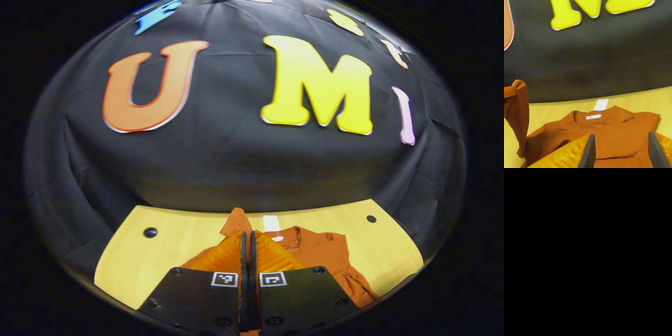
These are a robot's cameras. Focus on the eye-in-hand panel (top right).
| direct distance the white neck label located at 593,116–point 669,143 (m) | 0.543 |
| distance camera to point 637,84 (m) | 0.676 |
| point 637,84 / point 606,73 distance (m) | 0.131 |
